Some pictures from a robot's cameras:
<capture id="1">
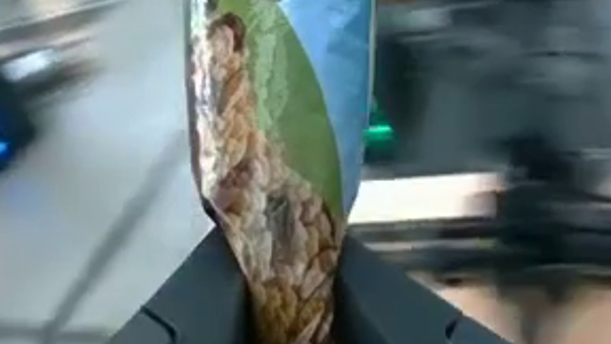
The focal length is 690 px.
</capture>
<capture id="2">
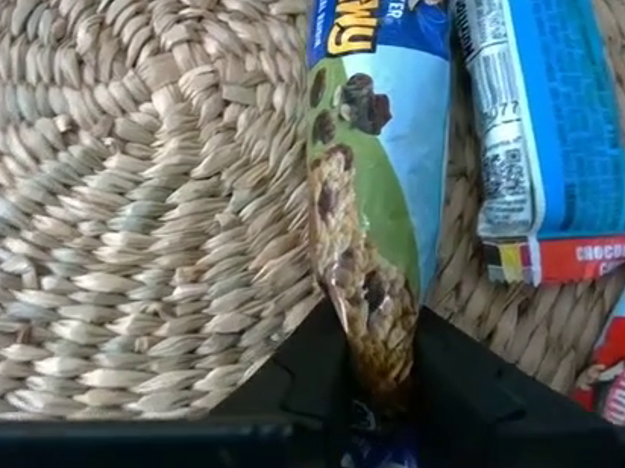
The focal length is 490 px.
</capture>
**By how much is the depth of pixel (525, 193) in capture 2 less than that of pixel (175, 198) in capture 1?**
293 cm.

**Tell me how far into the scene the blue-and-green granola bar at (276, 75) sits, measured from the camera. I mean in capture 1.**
~9 cm.

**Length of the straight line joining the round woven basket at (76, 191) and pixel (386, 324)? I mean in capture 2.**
~9 cm.

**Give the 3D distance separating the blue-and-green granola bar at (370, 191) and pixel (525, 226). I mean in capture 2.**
~4 cm.

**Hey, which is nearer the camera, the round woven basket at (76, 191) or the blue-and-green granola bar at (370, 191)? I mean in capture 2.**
The blue-and-green granola bar.

